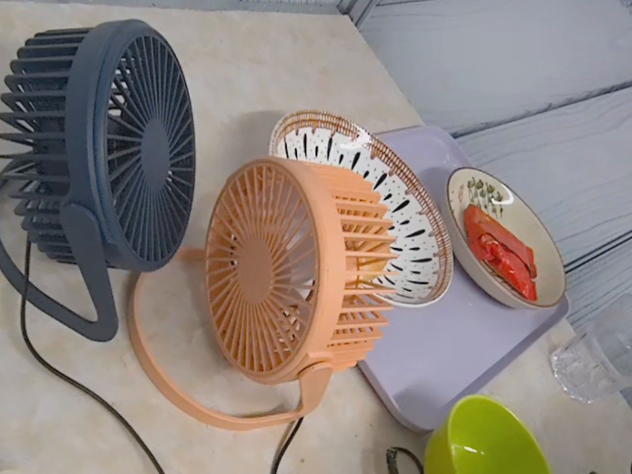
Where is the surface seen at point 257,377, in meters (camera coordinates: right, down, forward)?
(-0.036, 0.083, 0.375)

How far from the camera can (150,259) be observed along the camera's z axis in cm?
36.6

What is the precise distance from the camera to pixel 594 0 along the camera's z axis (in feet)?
2.475

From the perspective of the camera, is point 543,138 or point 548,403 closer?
point 548,403

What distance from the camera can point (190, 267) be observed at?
45.7cm

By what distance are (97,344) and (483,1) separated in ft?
2.023

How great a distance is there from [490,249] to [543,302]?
7.9 centimetres

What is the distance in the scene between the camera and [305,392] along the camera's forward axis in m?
0.383

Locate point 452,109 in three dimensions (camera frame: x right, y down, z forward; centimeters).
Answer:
(16.0, -13.3, 83.7)

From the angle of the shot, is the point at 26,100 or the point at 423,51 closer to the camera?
the point at 26,100

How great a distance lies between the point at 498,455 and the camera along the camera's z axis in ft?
1.687

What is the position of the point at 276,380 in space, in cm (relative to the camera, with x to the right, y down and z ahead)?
(-2.4, 8.2, 36.5)

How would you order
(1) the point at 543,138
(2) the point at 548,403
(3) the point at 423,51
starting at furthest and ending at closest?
(3) the point at 423,51 > (1) the point at 543,138 > (2) the point at 548,403

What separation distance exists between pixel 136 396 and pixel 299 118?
0.995 ft

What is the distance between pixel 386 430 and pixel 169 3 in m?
0.439

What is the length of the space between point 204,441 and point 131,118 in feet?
0.610

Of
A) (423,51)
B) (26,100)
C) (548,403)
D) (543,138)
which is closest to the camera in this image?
(26,100)

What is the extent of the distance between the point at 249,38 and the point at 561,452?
50.1 centimetres

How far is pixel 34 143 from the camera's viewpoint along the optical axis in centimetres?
32.9

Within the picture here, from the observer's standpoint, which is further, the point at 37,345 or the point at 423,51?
the point at 423,51

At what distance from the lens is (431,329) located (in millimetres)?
594

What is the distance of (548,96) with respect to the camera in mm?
783

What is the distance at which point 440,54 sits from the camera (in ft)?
2.745
